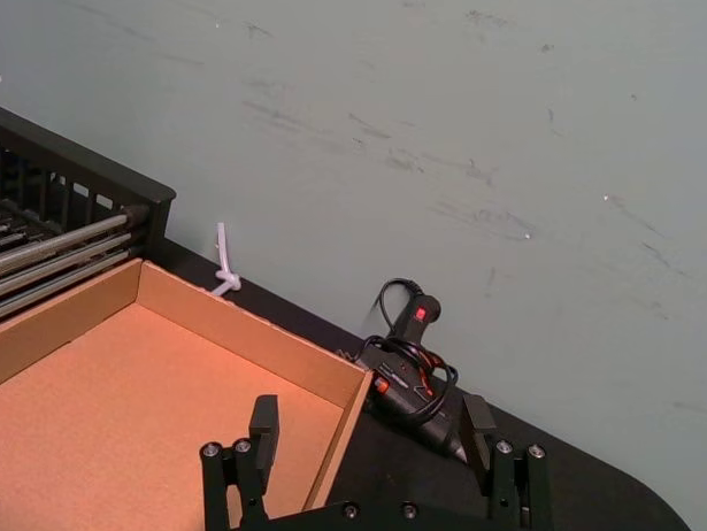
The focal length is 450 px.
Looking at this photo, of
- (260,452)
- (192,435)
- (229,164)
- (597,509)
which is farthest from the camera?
(229,164)

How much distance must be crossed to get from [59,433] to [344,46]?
0.331 metres

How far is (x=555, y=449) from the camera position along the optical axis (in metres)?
0.385

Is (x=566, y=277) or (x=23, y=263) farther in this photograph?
(x=566, y=277)

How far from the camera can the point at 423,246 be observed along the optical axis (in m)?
0.397

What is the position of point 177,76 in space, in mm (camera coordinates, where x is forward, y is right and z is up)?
(415, -161, 173)

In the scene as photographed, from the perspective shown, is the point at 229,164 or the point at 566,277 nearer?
the point at 566,277

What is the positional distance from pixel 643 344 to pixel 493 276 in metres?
0.133

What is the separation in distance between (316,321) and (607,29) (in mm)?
323

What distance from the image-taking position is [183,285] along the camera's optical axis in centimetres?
34.2

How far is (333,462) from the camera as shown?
247 millimetres

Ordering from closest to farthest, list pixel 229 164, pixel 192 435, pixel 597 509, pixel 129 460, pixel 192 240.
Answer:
1. pixel 129 460
2. pixel 192 435
3. pixel 597 509
4. pixel 229 164
5. pixel 192 240

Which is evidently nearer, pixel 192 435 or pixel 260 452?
pixel 260 452

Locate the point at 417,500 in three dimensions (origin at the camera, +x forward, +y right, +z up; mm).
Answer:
(291, 42, -153)

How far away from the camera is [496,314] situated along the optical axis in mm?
397

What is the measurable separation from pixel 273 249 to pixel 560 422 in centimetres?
31.5

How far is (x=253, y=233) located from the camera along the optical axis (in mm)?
442

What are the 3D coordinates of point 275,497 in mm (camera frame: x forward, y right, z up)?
(257, -45, -134)

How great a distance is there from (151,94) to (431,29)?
0.873 feet

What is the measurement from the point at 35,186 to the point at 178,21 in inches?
7.79

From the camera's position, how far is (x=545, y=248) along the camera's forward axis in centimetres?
36.8

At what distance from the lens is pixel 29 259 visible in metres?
0.251

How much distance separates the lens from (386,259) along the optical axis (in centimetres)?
41.0
